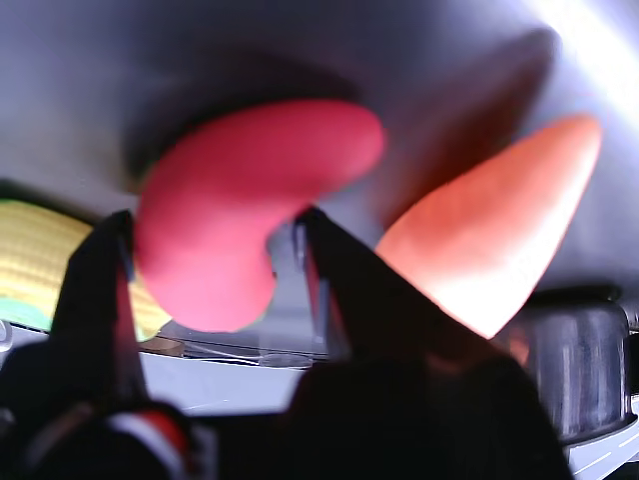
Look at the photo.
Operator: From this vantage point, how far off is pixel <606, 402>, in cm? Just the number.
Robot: 20.7
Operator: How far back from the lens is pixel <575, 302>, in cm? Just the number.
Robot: 23.8
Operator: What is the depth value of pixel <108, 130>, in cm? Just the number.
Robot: 9.6
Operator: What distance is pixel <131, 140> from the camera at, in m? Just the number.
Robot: 0.102
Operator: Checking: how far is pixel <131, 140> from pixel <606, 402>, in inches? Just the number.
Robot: 11.6
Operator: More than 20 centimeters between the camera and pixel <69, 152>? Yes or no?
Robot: no
